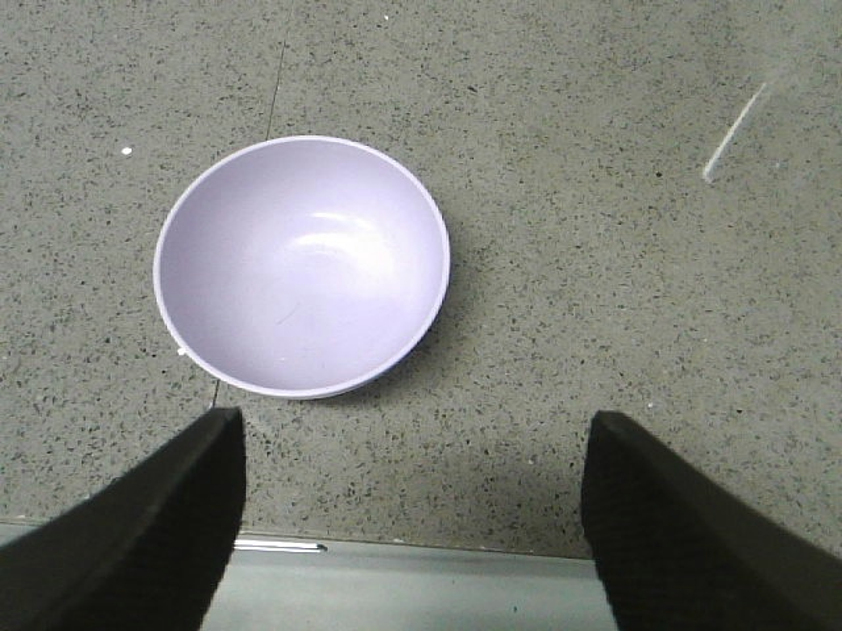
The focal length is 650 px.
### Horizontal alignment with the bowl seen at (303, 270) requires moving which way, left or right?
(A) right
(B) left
B

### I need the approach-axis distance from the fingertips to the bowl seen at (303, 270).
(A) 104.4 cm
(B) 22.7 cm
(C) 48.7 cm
B

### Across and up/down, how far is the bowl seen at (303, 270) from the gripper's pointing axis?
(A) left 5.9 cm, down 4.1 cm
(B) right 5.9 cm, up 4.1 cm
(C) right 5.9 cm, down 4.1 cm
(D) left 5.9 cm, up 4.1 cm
A

